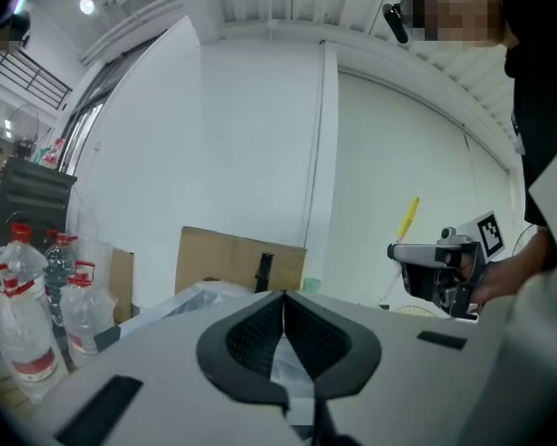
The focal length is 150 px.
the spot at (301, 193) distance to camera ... 28.1 in
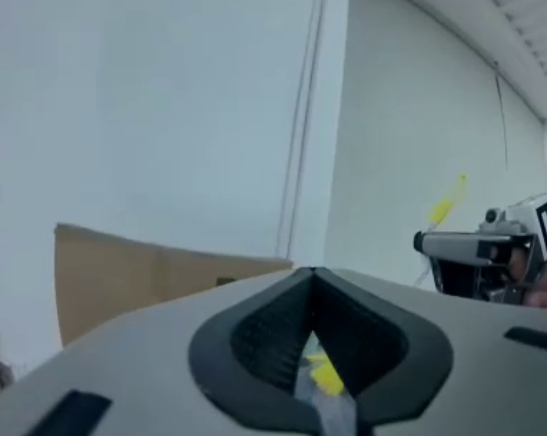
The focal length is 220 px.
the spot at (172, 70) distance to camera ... 19.0 in
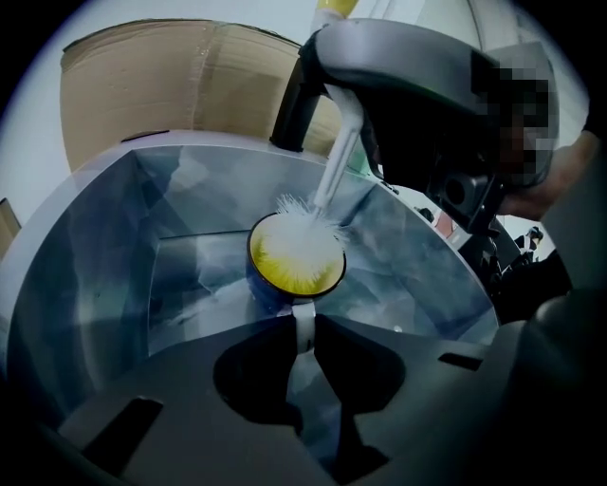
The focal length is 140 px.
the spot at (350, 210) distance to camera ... 12.4 in
